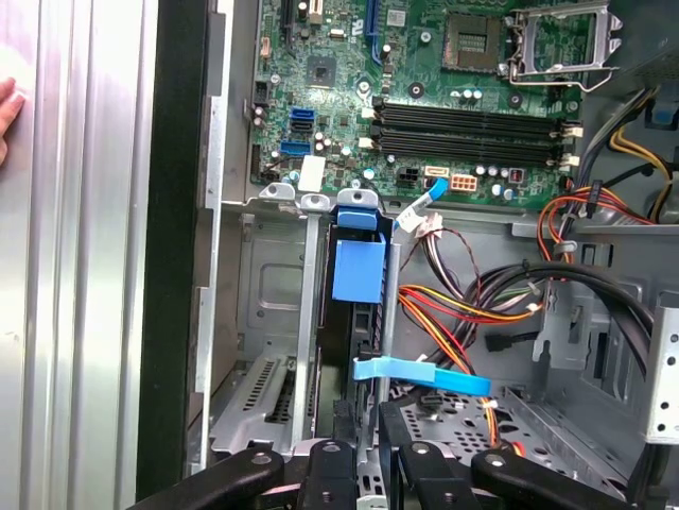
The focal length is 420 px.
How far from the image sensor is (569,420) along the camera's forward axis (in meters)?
0.30

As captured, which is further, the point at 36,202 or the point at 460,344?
the point at 36,202

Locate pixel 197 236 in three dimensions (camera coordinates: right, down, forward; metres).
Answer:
(-0.056, -0.009, 0.164)

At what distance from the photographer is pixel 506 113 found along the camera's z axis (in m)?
0.31

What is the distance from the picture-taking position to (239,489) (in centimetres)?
9.4

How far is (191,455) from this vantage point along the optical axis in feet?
0.57

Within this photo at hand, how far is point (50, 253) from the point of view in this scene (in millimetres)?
337

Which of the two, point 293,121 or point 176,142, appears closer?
point 176,142

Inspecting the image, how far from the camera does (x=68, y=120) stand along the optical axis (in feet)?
1.08

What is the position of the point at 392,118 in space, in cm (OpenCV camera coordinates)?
(3.8, -10.4, 30.7)

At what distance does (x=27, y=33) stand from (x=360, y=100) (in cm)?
26.6

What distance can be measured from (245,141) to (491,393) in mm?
276

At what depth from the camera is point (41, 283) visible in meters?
0.34

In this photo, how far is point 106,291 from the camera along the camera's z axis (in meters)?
0.34

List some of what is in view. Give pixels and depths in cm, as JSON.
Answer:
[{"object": "disk", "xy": [360, 267], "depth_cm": 18.0}]

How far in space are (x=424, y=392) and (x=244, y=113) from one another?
8.95 inches

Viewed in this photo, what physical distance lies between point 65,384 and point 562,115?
1.477ft

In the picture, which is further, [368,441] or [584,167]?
[584,167]
